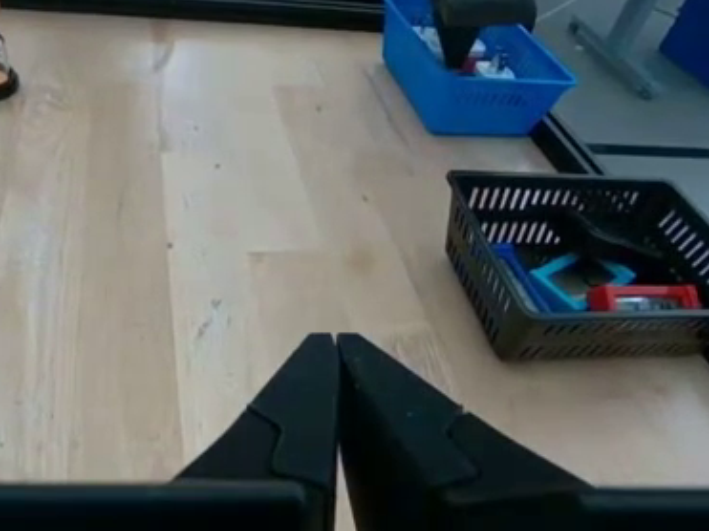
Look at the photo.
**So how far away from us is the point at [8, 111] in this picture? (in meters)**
0.399 meters

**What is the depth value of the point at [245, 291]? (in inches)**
13.3 inches

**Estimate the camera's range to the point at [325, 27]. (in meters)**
0.602 meters

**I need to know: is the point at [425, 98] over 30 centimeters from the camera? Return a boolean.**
True

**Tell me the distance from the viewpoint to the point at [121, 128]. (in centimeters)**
41.5 centimeters

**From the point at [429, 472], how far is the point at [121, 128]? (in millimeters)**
408 millimeters

